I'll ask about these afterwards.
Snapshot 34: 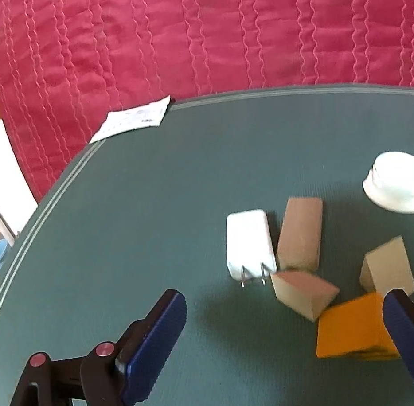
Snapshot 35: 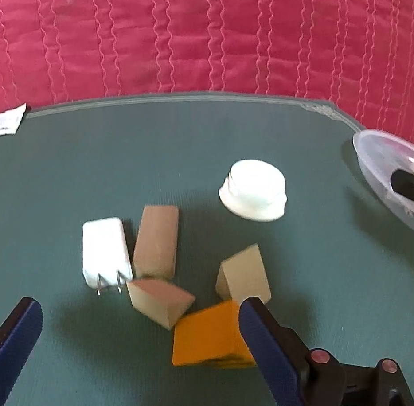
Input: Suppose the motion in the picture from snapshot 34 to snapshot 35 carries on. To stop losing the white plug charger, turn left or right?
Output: Left.
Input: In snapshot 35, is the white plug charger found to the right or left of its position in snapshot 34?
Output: Left.
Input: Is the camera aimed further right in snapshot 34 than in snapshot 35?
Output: No.
